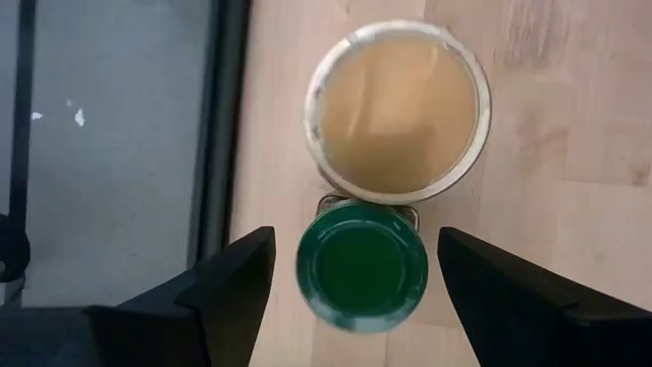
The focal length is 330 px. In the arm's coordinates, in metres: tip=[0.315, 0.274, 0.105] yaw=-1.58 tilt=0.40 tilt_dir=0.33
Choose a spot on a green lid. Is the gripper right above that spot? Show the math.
Green lid: at (361, 256)
Going straight down, the gripper lands at: (359, 244)
Error right in the image ~ 0.000 m
Error up in the image ~ -0.004 m
Image right, in the arm's axes = (cos(yaw), sin(yaw)) = (cos(-1.58), sin(-1.58)) = (-0.009, -1.000)
Image up, in the arm's axes = (-sin(yaw), cos(yaw)) = (1.000, -0.009)
Move = error right * image right + error up * image up = 0.000 * (-0.009, -1.000) + (-0.004) * (1.000, -0.009) = (-0.004, 0.000) m
New position = tip + move = (0.315, 0.274) + (-0.004, 0.000) = (0.311, 0.274) m
Length of the move = sqrt((-0.004)**2 + 0.000**2) = 0.004 m
Lined up (within 0.02 m)? 0.004 < 0.02, so yes
